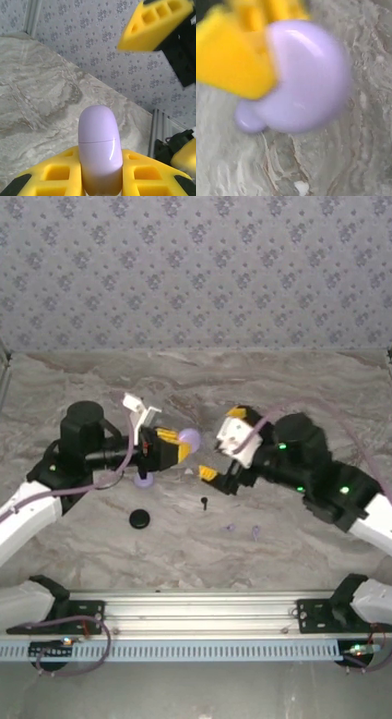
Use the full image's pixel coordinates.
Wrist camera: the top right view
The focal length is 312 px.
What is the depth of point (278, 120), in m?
0.130
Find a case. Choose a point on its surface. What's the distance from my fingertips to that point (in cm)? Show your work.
Where the fingertips would meet: at (335, 170), depth ~ 9.3 cm
Case: at (312, 72), depth ~ 12.3 cm
Forward = object depth - fingertip depth = 12.3 - 9.3 = 3.0 cm
Right of the fingertips ~ -0.9 cm
Down from the fingertips ~ -2.8 cm
Straight-line distance = sqrt(forward**2 + right**2 + down**2) = sqrt(3.0**2 + (-0.9)**2 + (-2.8)**2) = 4.2 cm
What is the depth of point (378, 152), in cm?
46.0
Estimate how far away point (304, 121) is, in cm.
12.9
